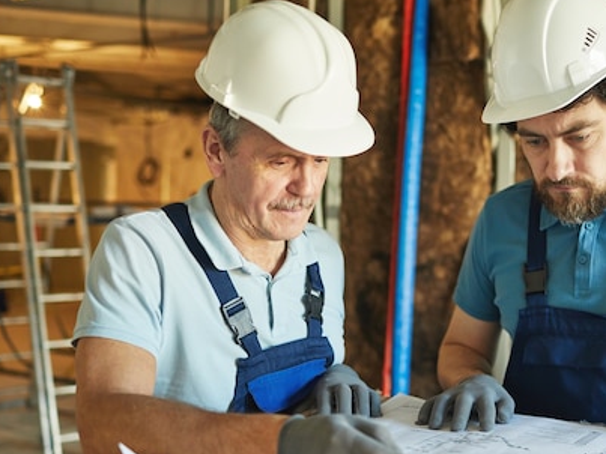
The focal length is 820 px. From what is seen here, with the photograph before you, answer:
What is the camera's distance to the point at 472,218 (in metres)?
3.31

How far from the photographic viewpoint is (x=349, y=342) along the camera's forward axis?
3598mm

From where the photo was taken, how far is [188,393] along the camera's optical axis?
1.56 meters

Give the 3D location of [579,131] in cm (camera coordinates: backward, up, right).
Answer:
(-180, 21, 61)

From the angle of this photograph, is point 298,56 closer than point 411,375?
Yes

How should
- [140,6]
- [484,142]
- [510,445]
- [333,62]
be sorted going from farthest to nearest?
[140,6]
[484,142]
[333,62]
[510,445]

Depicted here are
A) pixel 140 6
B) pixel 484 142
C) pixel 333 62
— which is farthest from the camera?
pixel 140 6

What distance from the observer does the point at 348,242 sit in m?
3.62

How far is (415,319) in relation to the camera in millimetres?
3436

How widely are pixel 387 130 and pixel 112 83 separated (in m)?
7.36

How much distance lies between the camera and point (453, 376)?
198cm

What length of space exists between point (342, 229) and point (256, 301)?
6.57ft

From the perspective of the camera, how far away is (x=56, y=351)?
7616mm

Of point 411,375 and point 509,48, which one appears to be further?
point 411,375

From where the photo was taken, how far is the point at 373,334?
3540 millimetres

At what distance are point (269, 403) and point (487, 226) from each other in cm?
80

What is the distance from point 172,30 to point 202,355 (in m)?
5.39

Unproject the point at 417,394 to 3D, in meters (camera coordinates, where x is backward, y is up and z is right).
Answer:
(-3.37, -0.69, 0.47)

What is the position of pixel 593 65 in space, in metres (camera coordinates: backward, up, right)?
(-1.78, 0.35, 0.64)

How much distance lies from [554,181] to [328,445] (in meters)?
0.95

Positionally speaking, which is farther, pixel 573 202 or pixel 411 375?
pixel 411 375

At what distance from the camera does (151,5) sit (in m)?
6.11

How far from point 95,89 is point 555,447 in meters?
10.1
